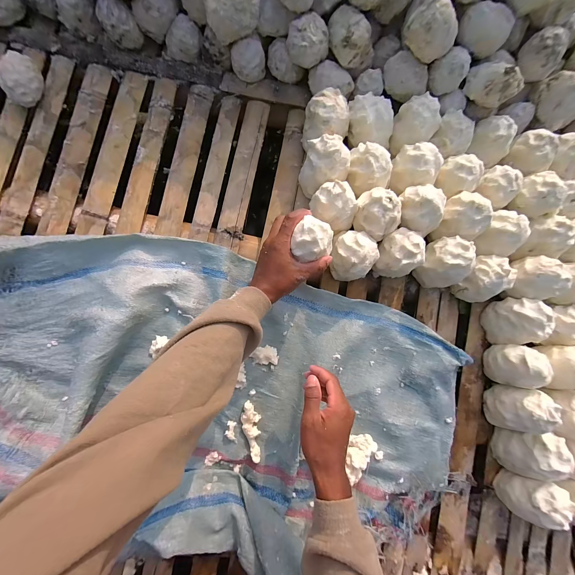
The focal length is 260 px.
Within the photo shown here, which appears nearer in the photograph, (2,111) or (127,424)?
(127,424)

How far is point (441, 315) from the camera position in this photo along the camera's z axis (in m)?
0.553

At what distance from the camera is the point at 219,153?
537 mm

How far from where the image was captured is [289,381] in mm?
510

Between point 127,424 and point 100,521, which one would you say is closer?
point 100,521

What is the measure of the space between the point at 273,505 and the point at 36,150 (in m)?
0.814

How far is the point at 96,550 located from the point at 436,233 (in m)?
0.611

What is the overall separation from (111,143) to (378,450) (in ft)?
2.633

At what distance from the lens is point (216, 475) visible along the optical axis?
0.475 metres

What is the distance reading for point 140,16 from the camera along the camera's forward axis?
495mm

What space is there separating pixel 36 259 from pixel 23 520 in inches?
17.03

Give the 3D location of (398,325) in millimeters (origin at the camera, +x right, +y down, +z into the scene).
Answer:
(222, 75, 519)

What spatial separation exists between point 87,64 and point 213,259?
49.1 centimetres

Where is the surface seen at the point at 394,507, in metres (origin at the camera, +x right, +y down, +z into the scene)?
(0.202, 0.418, 0.494)

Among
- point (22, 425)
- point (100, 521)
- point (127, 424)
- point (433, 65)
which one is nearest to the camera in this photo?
point (100, 521)

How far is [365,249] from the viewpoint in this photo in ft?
1.470

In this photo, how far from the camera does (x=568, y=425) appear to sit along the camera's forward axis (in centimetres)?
46.6

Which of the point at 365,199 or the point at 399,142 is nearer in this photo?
the point at 365,199

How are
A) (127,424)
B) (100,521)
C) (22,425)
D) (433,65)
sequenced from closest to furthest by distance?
(100,521) → (127,424) → (22,425) → (433,65)

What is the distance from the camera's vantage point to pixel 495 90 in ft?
1.506

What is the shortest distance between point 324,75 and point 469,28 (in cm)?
24.6

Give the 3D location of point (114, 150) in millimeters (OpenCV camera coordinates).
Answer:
(-346, -274, 520)

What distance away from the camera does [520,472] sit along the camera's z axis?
49.4 centimetres
